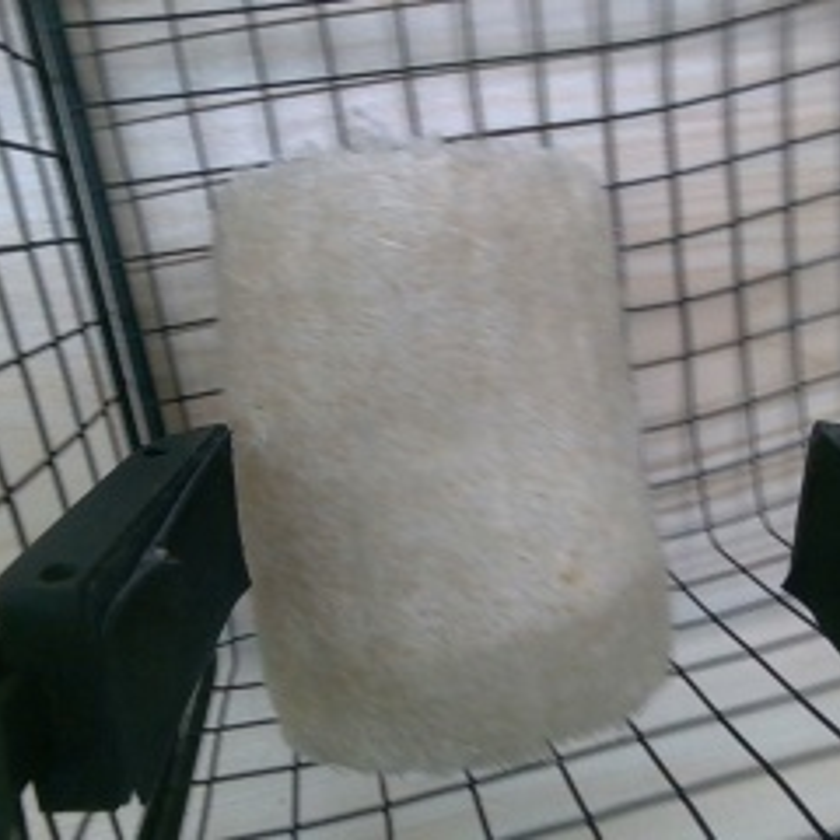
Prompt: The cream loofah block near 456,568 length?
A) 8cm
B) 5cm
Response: A

